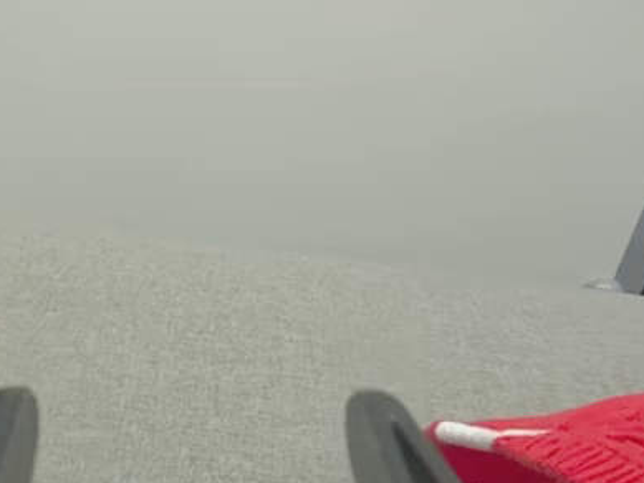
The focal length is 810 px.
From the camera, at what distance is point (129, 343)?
30.0 centimetres

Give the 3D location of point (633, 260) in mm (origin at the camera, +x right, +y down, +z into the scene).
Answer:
(259, 19, 723)

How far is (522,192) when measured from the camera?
2.279ft

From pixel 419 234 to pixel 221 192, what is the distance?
17.2 centimetres

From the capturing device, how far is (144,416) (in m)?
0.259

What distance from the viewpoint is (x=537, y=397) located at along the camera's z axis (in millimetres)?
305

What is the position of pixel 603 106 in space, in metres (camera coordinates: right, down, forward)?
(0.210, -0.099, 0.666)

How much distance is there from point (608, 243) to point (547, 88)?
0.481 feet

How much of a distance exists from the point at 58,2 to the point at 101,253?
1.069 ft

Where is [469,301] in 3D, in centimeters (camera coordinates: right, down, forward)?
(6.6, 2.9, 38.2)

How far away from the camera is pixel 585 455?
194mm

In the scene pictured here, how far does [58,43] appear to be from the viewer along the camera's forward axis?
2.117 feet

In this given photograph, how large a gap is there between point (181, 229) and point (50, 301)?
38.5cm

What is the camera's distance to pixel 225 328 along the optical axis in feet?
1.054

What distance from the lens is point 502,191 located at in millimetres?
695

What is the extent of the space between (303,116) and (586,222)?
24.9cm

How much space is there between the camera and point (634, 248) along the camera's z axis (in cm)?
71.7

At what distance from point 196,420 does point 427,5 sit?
1.482 ft
